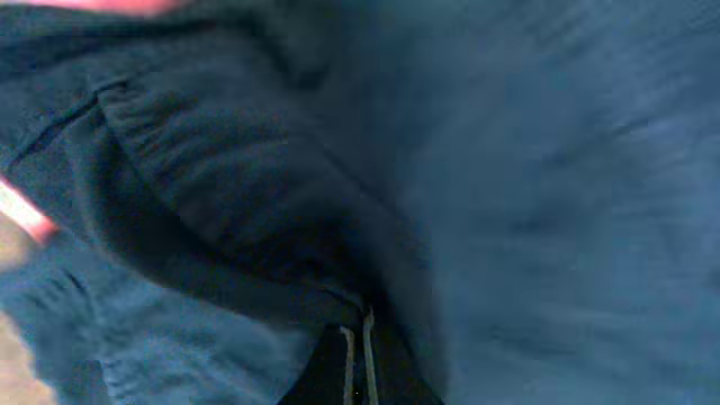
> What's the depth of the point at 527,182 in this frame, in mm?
It's roughly 140 millimeters from the lens.
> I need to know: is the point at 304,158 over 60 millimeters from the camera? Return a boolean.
True
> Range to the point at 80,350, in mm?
148 millimeters or so.
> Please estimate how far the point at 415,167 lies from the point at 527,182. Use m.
~0.043 meters
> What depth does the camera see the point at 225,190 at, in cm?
Depth: 14.0 centimeters.
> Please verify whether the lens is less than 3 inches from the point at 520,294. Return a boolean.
False
